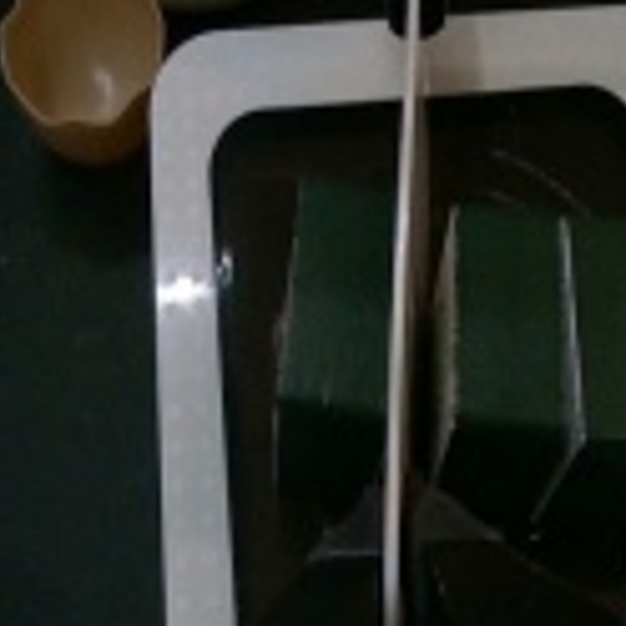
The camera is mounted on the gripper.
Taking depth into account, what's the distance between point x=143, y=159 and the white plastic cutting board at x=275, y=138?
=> Approximately 3.7 centimeters.
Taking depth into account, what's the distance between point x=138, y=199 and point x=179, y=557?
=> Approximately 7.9 centimeters.
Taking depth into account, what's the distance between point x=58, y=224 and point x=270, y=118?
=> Approximately 5.9 centimeters.
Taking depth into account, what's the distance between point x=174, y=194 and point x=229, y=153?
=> Approximately 1.9 centimeters.
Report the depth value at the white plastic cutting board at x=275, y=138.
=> I'd estimate 20.8 centimeters.
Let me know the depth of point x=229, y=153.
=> About 20.7 centimeters from the camera.
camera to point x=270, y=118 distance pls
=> Its depth is about 21.0 centimeters.
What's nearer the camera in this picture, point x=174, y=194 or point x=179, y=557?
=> Closer: point x=179, y=557
